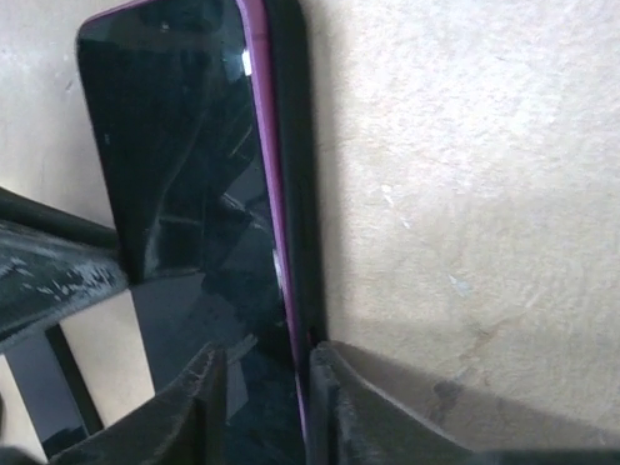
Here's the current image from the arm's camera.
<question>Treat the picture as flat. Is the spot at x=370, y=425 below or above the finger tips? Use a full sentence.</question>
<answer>The spot at x=370, y=425 appears below the finger tips in the picture.</answer>
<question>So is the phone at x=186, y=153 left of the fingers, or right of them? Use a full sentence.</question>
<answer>From the hand's current position, the phone at x=186, y=153 is to the left.</answer>
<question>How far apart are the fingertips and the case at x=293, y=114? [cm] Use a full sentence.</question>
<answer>Measured at the fingertips, my distance to the case at x=293, y=114 is 6.3 centimeters.</answer>
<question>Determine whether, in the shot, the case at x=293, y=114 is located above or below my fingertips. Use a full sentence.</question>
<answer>In the shot, the case at x=293, y=114 is above the fingertips.</answer>
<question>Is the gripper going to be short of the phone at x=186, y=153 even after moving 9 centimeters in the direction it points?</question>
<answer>No</answer>
